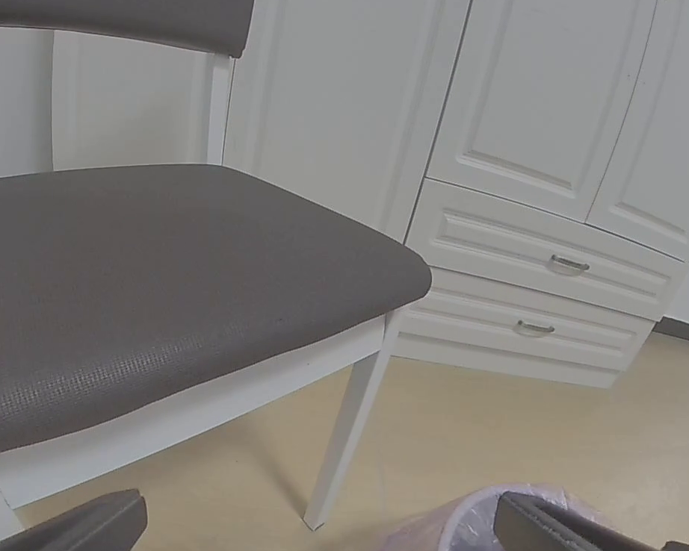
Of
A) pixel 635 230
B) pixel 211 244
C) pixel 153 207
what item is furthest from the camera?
pixel 635 230

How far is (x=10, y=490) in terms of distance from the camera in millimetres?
133

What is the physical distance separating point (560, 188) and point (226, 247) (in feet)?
2.536

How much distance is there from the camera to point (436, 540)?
30.0 cm

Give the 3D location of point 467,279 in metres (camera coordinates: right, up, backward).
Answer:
(0.280, -0.007, -0.867)

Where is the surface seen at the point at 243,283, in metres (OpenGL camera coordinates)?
(-0.061, -0.004, -0.227)

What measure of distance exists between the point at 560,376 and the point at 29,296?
119.5cm

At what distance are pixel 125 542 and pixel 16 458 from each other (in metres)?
0.118

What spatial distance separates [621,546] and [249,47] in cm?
79.1

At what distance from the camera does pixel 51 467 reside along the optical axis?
0.149 m

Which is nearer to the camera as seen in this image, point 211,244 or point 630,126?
point 211,244

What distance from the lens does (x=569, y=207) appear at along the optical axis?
0.796 m

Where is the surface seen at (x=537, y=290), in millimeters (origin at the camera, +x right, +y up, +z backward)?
(461, -29, -876)

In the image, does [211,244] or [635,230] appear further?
[635,230]

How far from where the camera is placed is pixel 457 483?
25.30 inches

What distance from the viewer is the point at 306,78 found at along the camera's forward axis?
0.678m

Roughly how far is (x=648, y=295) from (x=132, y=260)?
1.166 metres

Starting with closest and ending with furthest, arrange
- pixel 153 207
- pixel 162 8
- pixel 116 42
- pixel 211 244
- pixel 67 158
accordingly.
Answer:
1. pixel 211 244
2. pixel 153 207
3. pixel 162 8
4. pixel 116 42
5. pixel 67 158

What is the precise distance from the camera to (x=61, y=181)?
324mm

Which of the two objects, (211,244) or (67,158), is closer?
(211,244)

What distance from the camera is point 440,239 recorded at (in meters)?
0.820

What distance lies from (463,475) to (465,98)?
71.6cm

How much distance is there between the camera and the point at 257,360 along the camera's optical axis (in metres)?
0.198
